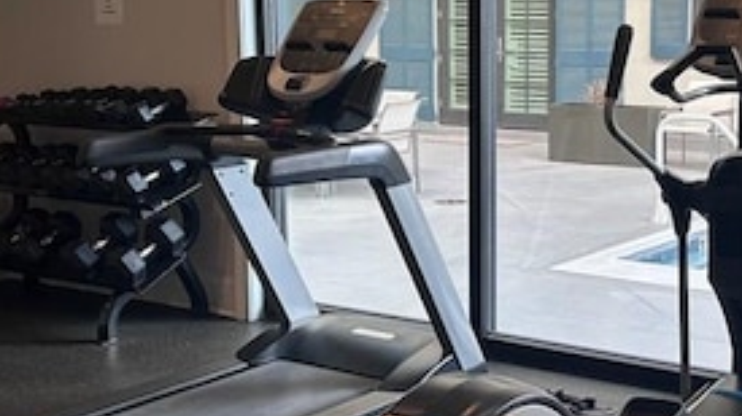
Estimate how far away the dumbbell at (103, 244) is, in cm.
542.6
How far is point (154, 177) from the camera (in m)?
5.41
